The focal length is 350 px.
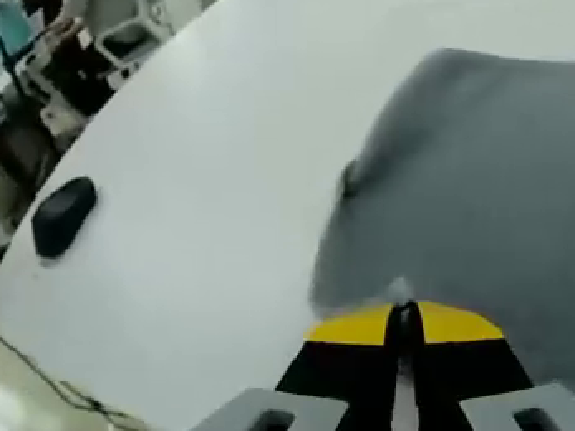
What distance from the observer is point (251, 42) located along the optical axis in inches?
20.18

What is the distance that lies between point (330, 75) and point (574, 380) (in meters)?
0.362

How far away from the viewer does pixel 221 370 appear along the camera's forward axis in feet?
0.618

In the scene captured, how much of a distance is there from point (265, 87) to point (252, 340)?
290mm

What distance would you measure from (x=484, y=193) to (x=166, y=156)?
0.298 m

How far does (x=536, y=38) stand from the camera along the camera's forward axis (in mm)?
322

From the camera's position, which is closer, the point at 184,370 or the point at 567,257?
the point at 567,257

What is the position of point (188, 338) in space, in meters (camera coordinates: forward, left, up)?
(0.208, 0.067, -0.078)

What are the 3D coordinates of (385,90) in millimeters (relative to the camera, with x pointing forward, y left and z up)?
(319, -93, 122)

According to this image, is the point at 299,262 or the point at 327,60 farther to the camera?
the point at 327,60

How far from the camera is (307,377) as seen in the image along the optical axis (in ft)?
0.264

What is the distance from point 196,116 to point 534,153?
13.60 inches

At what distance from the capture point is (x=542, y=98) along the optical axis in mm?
246

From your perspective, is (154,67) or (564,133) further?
(154,67)

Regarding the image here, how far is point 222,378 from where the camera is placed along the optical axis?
0.185 metres

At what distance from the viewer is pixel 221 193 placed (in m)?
0.286

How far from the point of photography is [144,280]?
249mm
